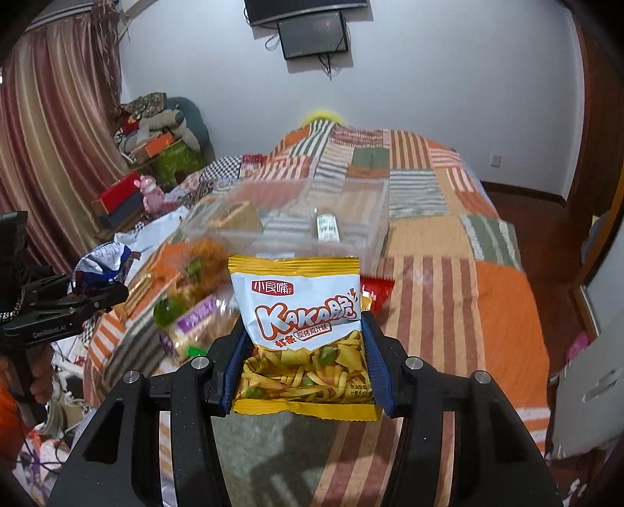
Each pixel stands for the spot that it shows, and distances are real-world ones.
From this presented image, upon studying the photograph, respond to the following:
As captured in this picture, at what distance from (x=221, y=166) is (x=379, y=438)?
1210 mm

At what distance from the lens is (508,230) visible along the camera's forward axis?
0.891 feet

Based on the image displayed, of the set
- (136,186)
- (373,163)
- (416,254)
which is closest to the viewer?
(416,254)

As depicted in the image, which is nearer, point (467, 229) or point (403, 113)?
point (467, 229)

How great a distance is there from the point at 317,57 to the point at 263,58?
357mm

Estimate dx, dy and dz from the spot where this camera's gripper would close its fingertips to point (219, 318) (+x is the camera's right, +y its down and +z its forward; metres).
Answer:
(-0.075, 0.016, 0.067)

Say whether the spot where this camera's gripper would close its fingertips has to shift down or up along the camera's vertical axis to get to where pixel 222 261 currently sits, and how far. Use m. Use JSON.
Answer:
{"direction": "up", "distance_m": 0.034}

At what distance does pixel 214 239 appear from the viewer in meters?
0.277

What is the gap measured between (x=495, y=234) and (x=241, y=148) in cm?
179.0

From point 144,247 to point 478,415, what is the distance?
930 mm

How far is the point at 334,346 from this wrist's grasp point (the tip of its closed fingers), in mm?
38

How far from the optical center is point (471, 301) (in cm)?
21.5

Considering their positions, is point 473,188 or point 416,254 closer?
point 416,254

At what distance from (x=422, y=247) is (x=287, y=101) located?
59.66 inches

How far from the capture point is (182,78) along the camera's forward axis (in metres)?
1.293

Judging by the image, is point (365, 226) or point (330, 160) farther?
point (330, 160)

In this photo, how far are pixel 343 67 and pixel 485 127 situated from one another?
1.018 meters

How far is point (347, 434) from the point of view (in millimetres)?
144

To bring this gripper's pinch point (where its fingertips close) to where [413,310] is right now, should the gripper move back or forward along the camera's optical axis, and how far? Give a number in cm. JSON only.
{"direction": "forward", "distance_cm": 9.7}

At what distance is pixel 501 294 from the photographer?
0.685 ft

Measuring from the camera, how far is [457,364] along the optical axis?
169 mm

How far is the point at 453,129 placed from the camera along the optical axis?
119.8 centimetres

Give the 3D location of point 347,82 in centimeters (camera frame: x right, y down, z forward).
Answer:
(26.5, -109.4, 118.9)

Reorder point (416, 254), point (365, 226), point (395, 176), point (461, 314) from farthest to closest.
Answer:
point (395, 176) → point (365, 226) → point (416, 254) → point (461, 314)

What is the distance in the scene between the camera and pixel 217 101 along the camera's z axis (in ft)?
4.656

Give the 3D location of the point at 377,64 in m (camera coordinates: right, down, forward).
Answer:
(0.436, -1.174, 1.053)

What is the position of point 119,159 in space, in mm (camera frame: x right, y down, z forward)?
(-1426, -764, 1335)
